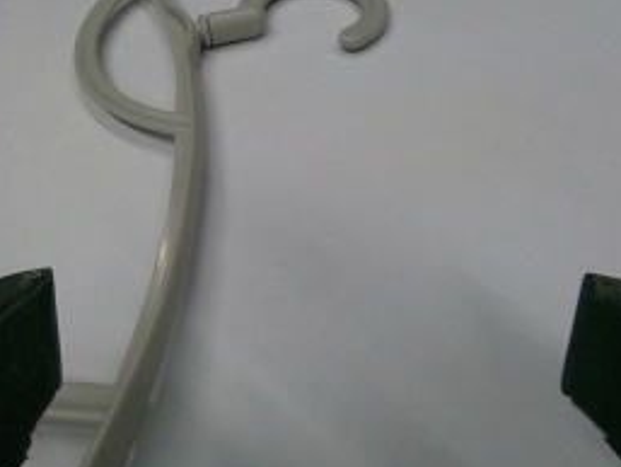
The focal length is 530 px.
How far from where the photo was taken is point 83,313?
0.481 feet

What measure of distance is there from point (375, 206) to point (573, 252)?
5.7 centimetres

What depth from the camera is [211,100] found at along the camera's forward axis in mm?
203

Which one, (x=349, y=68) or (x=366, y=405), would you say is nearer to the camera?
(x=366, y=405)

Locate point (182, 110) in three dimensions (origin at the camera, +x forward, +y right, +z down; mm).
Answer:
(196, -49, -47)

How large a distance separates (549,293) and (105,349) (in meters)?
0.123

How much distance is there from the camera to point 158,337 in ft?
0.462

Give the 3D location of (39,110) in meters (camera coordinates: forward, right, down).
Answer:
(0.202, -0.109, -0.050)

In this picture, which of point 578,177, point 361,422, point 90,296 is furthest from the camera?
point 578,177

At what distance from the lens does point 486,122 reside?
19.1 cm

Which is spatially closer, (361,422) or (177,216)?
(361,422)

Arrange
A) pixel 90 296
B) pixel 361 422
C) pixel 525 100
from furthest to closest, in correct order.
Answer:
pixel 525 100 → pixel 90 296 → pixel 361 422

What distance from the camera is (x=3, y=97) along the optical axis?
20.8 cm

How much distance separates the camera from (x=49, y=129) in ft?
0.640

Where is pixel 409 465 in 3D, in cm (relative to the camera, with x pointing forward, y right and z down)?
(12.2, 2.2, 5.3)

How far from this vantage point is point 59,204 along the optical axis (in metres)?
0.172

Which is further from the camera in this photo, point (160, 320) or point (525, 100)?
point (525, 100)

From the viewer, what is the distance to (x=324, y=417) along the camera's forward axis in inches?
5.07

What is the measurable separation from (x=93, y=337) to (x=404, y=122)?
0.416ft

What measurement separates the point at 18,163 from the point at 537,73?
0.643 feet

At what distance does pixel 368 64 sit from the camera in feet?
0.698

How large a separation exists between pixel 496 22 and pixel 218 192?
0.459 ft

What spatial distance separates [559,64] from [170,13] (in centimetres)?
16.1
